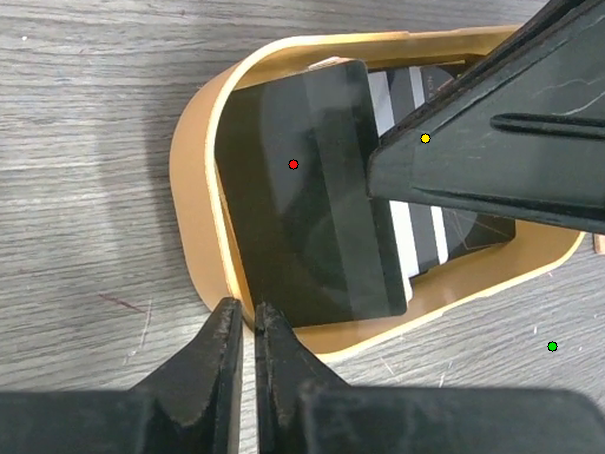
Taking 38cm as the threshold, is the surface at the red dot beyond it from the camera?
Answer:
no
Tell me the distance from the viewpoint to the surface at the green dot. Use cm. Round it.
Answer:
about 31cm
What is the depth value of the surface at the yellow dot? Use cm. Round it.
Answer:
about 14cm
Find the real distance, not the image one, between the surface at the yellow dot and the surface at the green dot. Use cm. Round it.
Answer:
about 23cm
